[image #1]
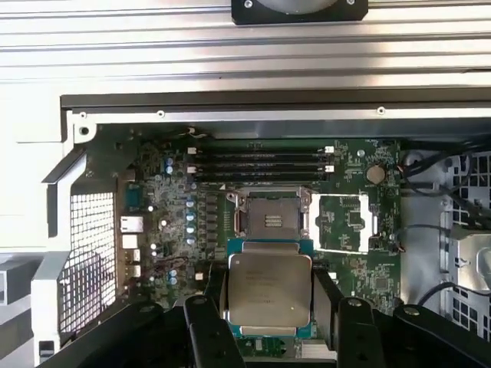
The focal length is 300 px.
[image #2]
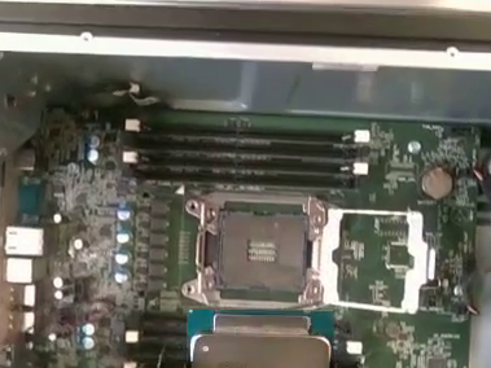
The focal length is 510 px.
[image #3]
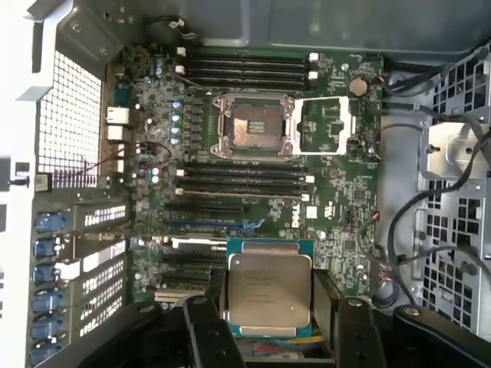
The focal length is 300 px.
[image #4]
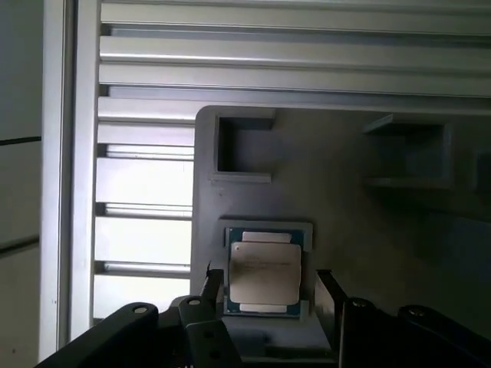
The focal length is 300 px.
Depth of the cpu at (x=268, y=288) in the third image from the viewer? 15.6 cm.
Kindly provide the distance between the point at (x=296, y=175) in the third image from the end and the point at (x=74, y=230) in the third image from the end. 15.2 cm.
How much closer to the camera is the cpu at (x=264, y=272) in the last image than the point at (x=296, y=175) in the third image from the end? 16.4 cm.
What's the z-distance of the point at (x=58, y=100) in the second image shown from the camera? 32.7 cm.
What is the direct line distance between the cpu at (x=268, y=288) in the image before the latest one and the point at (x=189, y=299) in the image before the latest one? 5.6 cm.
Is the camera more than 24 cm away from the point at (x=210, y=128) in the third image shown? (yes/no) Yes.
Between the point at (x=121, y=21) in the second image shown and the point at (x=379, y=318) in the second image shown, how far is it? 25.2 cm.
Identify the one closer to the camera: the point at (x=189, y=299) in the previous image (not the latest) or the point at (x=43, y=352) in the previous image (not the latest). The point at (x=189, y=299) in the previous image (not the latest).
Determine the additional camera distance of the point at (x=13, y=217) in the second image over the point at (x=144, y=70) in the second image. 4.2 cm.
